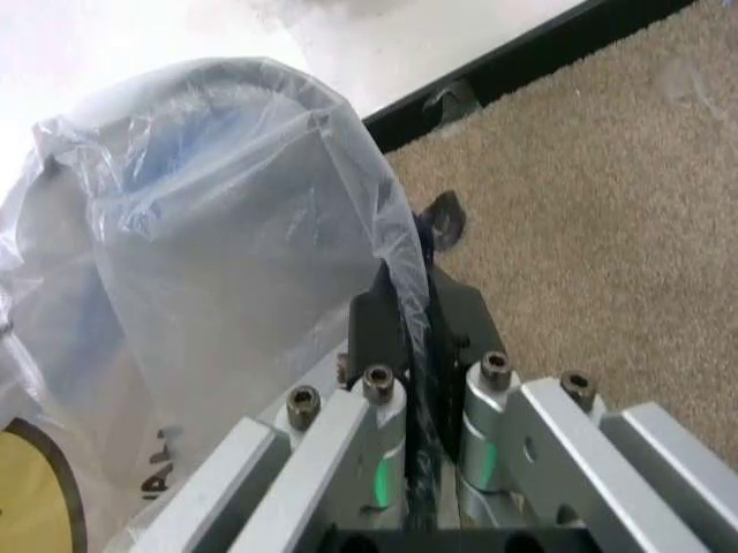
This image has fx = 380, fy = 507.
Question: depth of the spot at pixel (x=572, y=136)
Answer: 40.6 cm

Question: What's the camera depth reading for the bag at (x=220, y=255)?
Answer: 15.5 cm

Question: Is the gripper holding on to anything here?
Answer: Yes, it seems to have the edge of some thin plastic and dark material pinched between its fingers.

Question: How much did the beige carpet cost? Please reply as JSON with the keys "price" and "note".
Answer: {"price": null, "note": "The photo doesn't show what the carpet cost, so I can't tell."}

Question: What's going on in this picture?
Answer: A metal gripper reaches down beside a sheet of clear, crinkled plastic, with beige carpet and a bright white surface with a black edge in the background.

